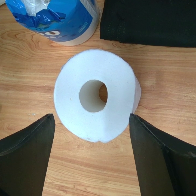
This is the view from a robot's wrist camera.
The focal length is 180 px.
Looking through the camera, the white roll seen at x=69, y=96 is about twenty-two centimetres away.
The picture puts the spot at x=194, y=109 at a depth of twenty-nine centimetres.
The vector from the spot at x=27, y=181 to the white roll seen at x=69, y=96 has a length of fourteen centimetres.
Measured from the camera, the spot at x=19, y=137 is nine centimetres away.
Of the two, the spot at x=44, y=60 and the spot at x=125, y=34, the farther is the spot at x=44, y=60.
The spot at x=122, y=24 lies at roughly twenty-eight centimetres from the camera.
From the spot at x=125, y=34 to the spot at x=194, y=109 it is seventeen centimetres.
